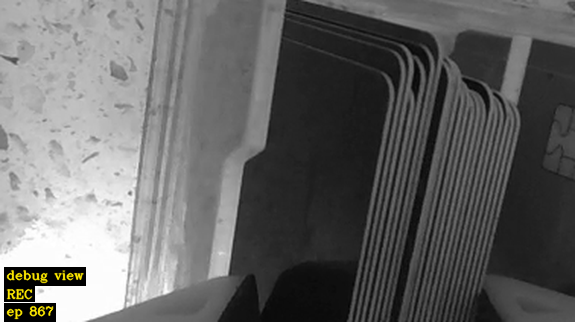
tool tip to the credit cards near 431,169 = 3.2 cm
